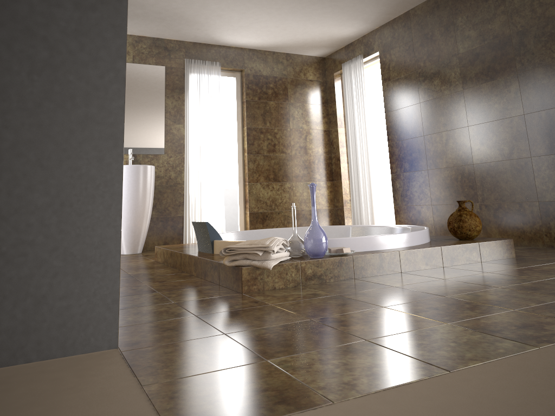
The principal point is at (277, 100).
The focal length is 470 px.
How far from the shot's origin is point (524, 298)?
1911mm

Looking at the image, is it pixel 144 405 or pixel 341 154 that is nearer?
pixel 144 405

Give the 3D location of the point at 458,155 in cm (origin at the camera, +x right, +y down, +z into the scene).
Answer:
(175, 53, 451)

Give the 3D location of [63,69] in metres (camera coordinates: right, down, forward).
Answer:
(-0.72, -0.10, 1.57)

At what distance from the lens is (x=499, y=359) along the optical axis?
1.21 metres

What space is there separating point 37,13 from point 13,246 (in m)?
0.75

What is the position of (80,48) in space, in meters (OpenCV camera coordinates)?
(-0.68, -0.18, 1.62)

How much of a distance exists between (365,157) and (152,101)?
8.72 ft

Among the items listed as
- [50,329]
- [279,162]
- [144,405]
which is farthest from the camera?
[279,162]

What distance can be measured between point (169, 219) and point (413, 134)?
2.90 m

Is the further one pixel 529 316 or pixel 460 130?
pixel 460 130

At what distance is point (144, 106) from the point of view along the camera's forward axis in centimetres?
549

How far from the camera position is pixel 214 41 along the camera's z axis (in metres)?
5.99

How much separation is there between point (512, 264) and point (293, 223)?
1.38 m

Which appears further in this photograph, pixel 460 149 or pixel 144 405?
pixel 460 149

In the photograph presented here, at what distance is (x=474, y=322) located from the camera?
5.16 ft

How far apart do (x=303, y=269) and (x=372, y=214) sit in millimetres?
3246

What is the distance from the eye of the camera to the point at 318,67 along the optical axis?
6.73 meters

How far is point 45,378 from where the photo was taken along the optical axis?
1.22 meters

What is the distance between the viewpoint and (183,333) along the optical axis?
1604 millimetres

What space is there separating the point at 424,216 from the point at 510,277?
2.50 metres

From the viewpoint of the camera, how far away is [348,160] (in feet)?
20.9

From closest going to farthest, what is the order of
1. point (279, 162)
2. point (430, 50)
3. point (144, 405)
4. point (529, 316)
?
point (144, 405), point (529, 316), point (430, 50), point (279, 162)
